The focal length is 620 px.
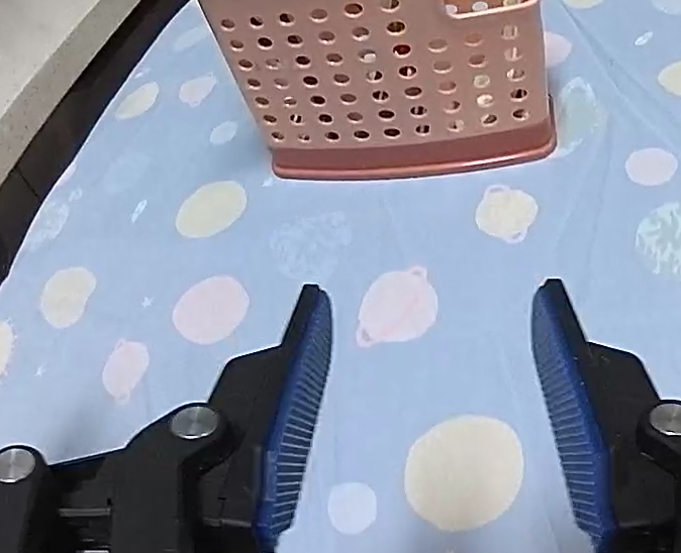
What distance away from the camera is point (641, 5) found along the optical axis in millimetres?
411

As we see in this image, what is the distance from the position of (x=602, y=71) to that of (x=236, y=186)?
26.3cm

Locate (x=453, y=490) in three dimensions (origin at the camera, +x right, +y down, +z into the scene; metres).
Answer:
(0.046, 0.096, 0.261)

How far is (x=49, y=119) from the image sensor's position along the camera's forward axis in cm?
54.2

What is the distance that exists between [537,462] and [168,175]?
0.329 metres

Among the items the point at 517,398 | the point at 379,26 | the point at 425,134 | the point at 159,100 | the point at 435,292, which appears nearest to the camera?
the point at 517,398

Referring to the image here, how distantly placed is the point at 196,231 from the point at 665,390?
0.971 feet

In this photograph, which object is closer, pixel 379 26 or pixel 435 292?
pixel 379 26

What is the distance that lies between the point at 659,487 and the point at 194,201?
393 millimetres

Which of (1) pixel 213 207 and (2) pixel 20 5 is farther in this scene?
(2) pixel 20 5

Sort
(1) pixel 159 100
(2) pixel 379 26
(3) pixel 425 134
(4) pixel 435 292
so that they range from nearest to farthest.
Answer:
1. (2) pixel 379 26
2. (4) pixel 435 292
3. (3) pixel 425 134
4. (1) pixel 159 100

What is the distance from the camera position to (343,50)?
316 mm

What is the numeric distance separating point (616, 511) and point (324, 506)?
226mm

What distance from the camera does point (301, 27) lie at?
1.018ft

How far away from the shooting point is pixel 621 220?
1.020 feet

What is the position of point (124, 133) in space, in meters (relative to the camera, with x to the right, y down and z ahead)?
(-0.186, -0.114, 0.503)

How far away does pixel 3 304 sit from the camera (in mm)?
428

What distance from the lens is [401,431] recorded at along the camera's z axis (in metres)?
0.286

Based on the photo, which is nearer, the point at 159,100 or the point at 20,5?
the point at 159,100

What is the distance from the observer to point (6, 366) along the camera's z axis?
15.32 inches

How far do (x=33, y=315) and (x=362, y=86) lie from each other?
0.919 feet

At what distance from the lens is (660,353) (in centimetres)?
26.3

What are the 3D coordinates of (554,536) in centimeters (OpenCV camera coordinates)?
(8.3, 11.2, 23.5)
